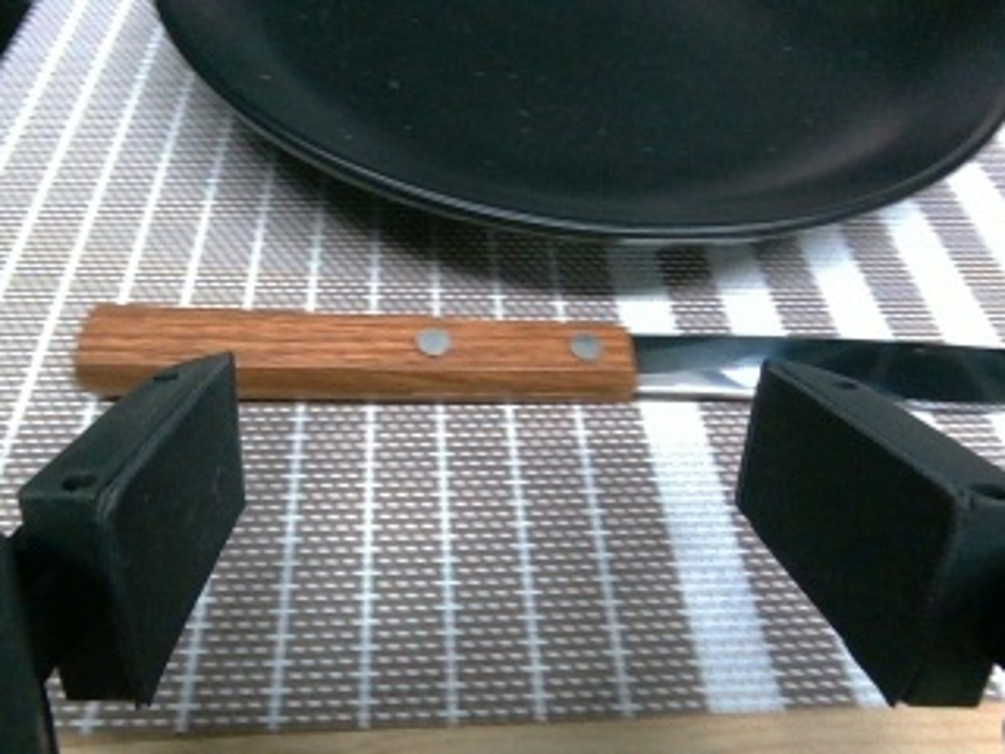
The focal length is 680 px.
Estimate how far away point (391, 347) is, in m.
0.12
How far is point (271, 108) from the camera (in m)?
0.14
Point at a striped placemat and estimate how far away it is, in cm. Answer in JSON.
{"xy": [441, 535], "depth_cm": 11.2}
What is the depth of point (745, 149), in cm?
15.7
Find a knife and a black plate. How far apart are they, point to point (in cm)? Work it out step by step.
Knife: at (356, 356), depth ≈ 11.9 cm
Black plate: at (598, 95), depth ≈ 16.9 cm
Offset in the image plane ≈ 8.6 cm
Depth offset = 16.9 − 11.9 = 5.0 cm
Total distance = √(offset in the image plane² + depth offset²) = √(8.6² + 5.0²) = 9.9 cm
